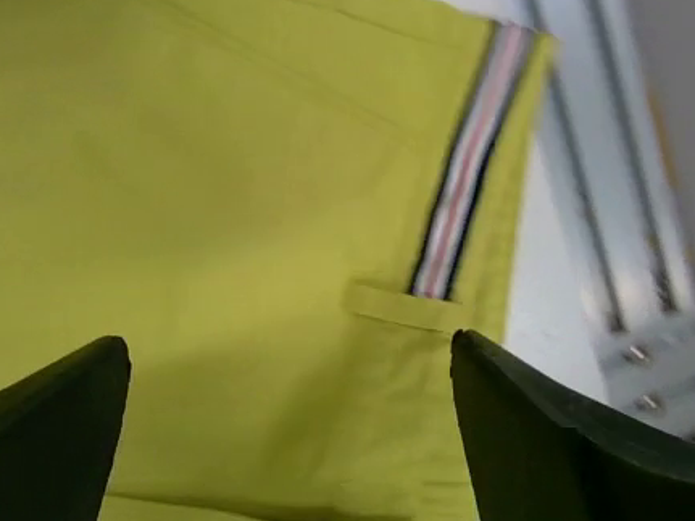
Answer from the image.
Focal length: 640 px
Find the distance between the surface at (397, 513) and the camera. 29.8 cm
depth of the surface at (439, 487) 29.6 cm
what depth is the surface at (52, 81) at 25.4 cm
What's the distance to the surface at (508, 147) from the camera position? 28.9 cm
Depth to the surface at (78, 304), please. 27.3 cm
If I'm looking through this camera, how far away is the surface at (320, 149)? 27.5 cm
